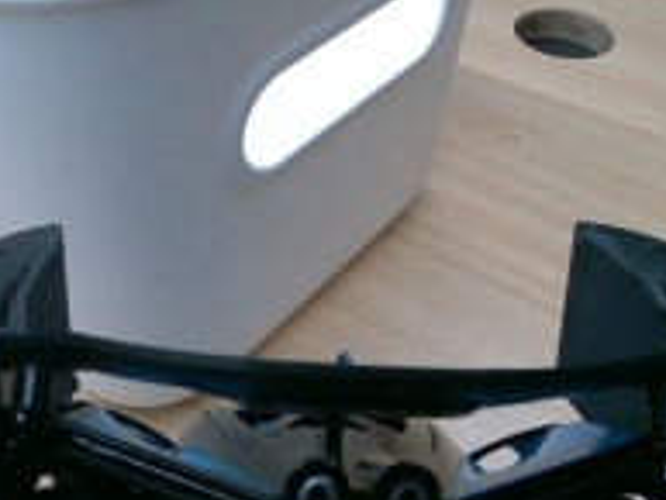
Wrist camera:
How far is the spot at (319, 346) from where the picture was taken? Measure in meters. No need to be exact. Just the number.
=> 0.25
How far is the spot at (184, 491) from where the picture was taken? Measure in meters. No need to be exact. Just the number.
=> 0.07
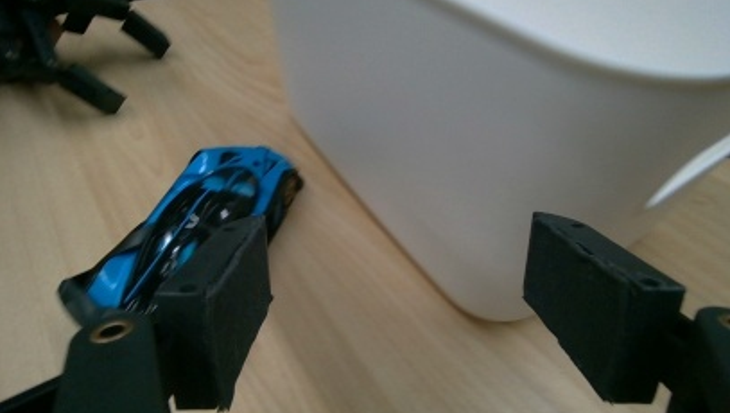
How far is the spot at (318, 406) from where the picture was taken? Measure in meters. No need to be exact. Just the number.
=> 0.18
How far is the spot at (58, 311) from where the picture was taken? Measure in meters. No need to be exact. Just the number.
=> 0.20
